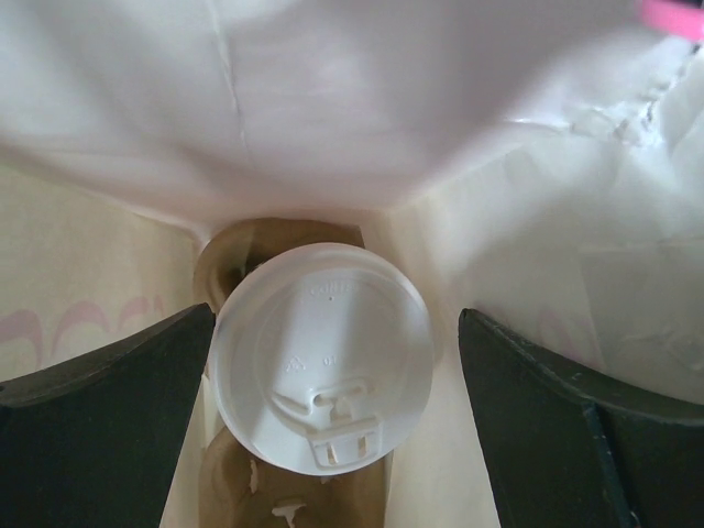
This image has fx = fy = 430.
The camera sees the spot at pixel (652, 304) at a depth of 8.8 cm.
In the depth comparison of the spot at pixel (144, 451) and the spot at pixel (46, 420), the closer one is the spot at pixel (46, 420).
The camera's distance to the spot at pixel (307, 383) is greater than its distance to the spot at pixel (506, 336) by 2.9 cm.
